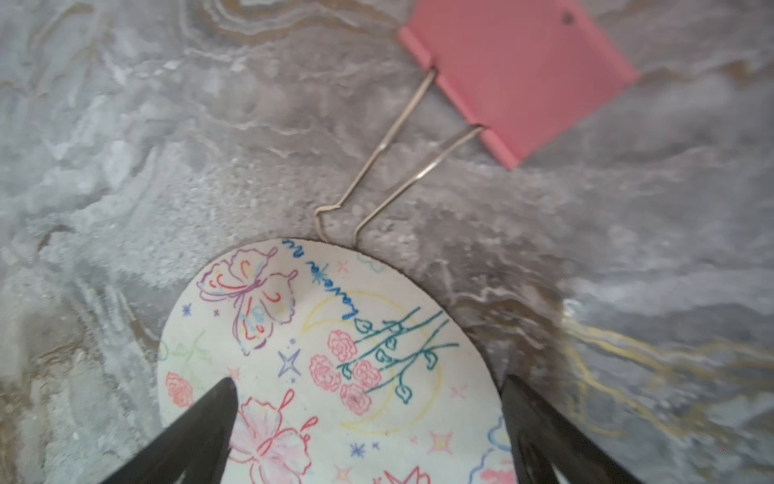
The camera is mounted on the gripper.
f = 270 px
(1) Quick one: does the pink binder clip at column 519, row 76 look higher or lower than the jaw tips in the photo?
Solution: higher
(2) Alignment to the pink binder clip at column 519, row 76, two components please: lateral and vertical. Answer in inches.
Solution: 1.5 right and 3.6 up
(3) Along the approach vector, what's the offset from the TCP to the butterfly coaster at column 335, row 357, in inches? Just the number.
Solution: 0.7
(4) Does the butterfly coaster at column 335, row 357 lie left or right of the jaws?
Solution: left
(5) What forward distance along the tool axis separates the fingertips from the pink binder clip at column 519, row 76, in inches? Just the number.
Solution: 0.7
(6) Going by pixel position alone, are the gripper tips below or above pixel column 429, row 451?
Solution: above
